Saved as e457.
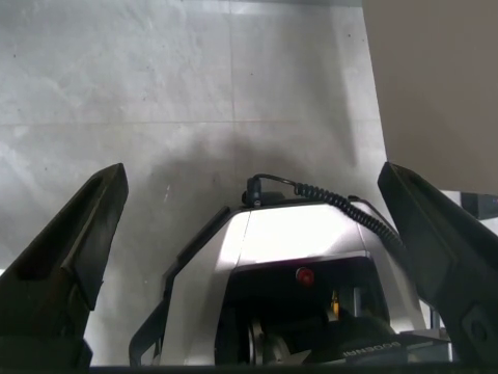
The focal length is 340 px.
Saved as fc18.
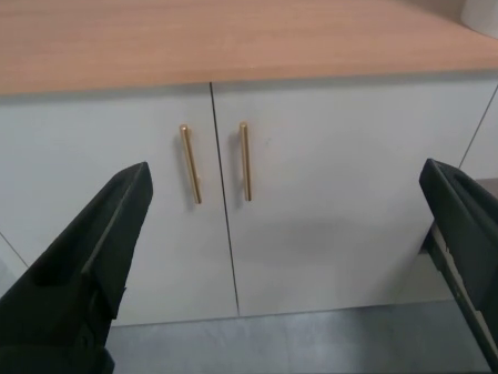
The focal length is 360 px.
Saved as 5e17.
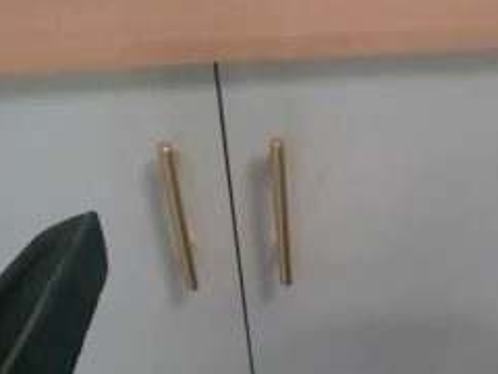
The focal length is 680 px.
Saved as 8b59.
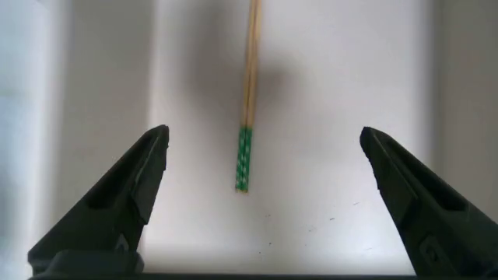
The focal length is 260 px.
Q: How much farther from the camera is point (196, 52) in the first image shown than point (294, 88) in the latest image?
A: 16.8 in
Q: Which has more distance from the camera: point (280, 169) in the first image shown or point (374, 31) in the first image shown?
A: point (280, 169) in the first image shown
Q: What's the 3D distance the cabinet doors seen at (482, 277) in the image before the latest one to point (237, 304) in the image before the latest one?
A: 9.1 in
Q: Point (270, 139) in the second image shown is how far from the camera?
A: 20.8 in
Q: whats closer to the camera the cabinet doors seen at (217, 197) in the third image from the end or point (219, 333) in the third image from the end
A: the cabinet doors seen at (217, 197) in the third image from the end
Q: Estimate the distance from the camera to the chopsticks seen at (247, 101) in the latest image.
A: 11.9 in
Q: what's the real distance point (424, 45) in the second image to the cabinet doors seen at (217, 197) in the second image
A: 14.8 in
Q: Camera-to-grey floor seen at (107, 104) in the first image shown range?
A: 27.0 in
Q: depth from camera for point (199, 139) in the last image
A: 12.4 in
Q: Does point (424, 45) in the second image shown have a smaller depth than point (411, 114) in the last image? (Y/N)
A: N
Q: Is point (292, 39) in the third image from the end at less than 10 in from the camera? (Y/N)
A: N
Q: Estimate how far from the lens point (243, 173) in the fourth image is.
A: 12.1 in
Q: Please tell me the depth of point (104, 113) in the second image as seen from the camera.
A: 18.7 in
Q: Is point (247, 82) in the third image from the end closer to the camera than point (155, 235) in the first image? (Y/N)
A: Y
